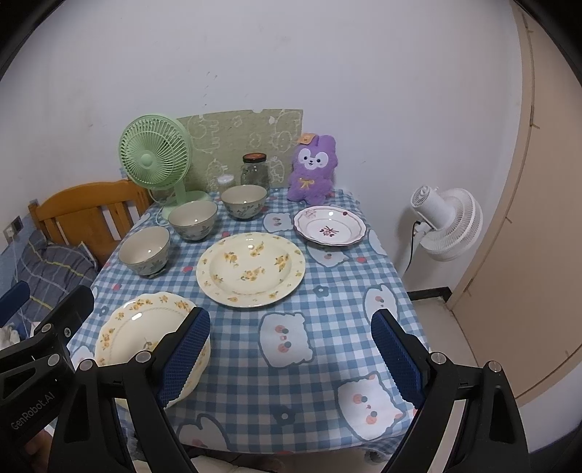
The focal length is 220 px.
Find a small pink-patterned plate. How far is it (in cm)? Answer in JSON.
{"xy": [328, 225], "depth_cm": 56.8}
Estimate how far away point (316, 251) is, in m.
0.496
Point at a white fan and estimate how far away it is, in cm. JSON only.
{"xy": [451, 215], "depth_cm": 61.4}
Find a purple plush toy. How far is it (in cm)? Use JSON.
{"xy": [314, 160], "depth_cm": 61.3}
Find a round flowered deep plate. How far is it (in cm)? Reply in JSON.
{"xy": [247, 270], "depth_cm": 43.8}
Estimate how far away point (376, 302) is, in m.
0.380
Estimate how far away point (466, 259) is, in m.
1.043
